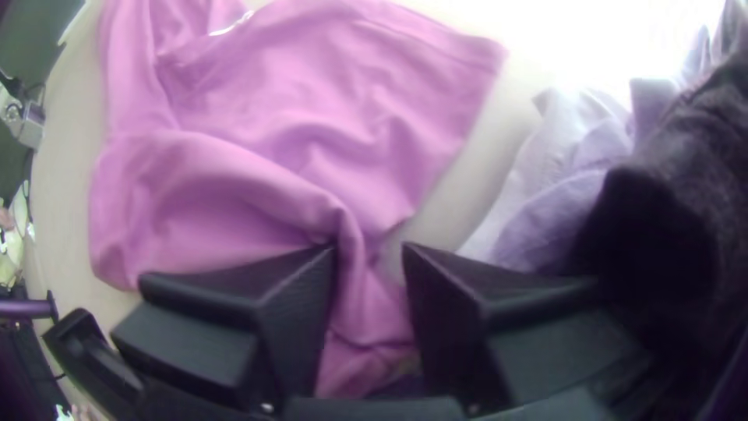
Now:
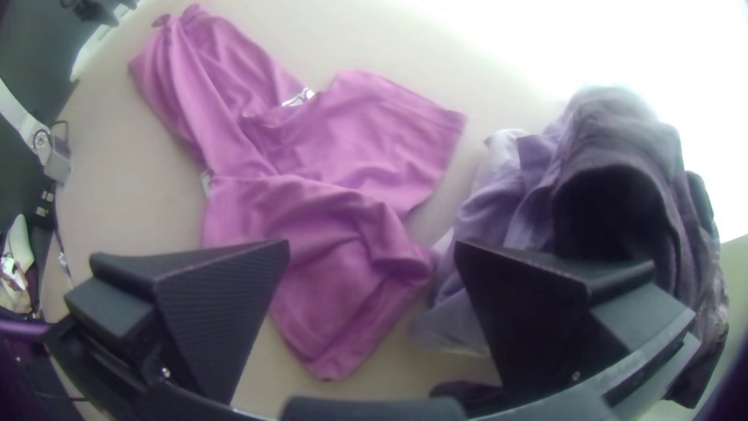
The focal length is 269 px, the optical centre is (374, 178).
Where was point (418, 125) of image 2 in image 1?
[419, 57]
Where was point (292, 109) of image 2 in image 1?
[214, 38]
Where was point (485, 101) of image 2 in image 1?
[533, 36]
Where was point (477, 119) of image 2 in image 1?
[522, 60]
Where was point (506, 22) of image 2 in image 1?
out of view
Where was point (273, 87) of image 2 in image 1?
[207, 15]
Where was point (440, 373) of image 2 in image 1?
out of view
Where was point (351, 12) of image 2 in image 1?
out of view
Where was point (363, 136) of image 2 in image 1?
[318, 71]
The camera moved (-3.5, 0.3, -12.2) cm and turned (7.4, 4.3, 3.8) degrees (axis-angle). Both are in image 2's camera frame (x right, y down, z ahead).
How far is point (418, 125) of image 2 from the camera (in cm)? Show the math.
Match in image 1: (419, 57)
Lens distortion: too large to triangulate
Depth by eye ≈ 27.4 cm
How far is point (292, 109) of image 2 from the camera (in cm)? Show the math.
Match in image 1: (214, 38)
Lens distortion: too large to triangulate
Depth by eye ≈ 26.3 cm
